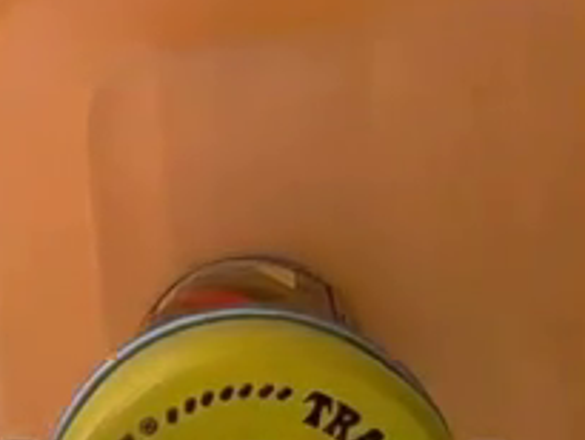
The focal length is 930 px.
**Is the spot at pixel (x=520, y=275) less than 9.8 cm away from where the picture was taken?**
Nope

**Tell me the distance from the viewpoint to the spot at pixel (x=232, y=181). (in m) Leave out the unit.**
0.216

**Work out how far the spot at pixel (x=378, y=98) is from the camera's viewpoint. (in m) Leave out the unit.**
0.215

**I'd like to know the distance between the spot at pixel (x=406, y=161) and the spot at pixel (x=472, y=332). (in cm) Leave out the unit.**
4.2

